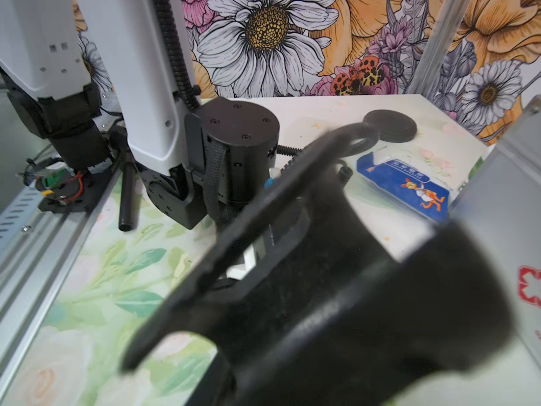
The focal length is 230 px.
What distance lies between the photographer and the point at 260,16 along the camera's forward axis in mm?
533

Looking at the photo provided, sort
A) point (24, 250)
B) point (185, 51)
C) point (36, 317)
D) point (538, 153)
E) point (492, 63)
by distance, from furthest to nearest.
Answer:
point (492, 63) → point (24, 250) → point (36, 317) → point (538, 153) → point (185, 51)

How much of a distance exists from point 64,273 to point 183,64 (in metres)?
0.26

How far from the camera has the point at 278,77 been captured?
0.62 metres

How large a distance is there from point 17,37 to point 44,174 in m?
0.20

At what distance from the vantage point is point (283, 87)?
2.092 ft

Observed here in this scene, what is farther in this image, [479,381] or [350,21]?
[350,21]

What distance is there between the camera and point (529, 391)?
185mm

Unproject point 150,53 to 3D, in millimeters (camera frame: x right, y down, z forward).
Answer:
(-81, -95, 163)

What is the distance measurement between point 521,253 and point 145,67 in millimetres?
364

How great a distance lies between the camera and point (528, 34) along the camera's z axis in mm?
407

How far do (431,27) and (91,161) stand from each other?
0.79 metres

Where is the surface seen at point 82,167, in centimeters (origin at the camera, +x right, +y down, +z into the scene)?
(-29.0, -5.1, 36.8)

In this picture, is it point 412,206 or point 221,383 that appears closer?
point 221,383

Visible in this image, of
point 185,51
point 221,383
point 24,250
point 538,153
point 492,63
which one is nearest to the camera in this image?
point 221,383

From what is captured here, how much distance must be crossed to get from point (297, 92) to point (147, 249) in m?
0.55

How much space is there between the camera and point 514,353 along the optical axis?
20.4cm

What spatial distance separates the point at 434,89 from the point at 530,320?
61.4 centimetres

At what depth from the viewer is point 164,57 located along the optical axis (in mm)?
169

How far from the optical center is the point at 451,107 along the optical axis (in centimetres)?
57.2

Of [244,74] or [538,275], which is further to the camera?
[244,74]

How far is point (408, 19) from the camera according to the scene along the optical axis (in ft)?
1.83

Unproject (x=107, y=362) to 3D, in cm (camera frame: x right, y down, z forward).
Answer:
(-14.7, 13.5, 20.7)
